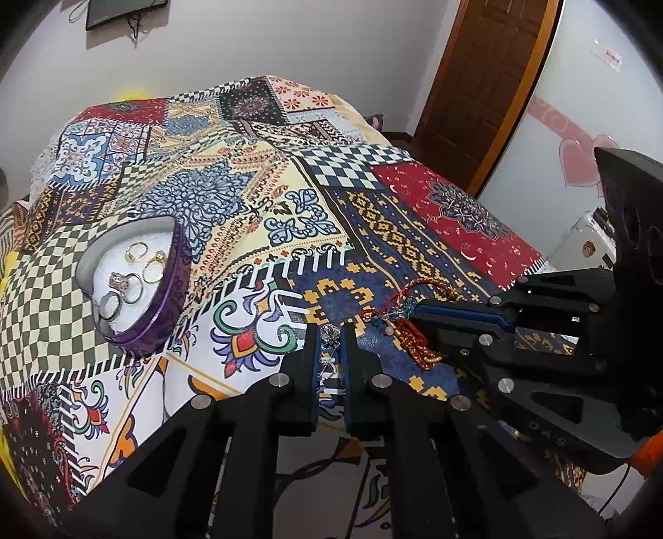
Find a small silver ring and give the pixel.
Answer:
(330, 333)

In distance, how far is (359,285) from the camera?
15.3 cm

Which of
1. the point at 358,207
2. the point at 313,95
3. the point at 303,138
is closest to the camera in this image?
the point at 358,207

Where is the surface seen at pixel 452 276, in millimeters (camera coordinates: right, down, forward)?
(92, 7, 179)

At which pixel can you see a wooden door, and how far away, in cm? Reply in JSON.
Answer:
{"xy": [489, 83], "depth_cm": 112.4}

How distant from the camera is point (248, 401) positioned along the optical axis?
6.7cm

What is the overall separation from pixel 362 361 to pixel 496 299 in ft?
0.277

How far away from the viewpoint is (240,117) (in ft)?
1.610

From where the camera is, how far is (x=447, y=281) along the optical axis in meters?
0.173

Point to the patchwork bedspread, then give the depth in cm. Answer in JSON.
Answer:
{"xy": [373, 174], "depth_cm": 27.1}

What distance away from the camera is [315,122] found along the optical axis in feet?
1.657

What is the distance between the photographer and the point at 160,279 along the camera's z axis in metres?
0.128

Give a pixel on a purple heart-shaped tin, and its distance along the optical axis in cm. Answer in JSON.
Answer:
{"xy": [166, 307], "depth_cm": 13.4}

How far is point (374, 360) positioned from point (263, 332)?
0.194 feet

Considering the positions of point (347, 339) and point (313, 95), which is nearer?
point (347, 339)

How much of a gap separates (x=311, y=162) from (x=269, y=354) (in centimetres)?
18.1

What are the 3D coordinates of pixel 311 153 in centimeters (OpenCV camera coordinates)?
(-2.2, -12.3, 25.6)

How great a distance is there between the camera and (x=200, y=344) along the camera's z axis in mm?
117

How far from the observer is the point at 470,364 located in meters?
0.100

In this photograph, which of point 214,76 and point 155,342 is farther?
point 214,76

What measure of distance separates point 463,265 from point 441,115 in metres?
1.941
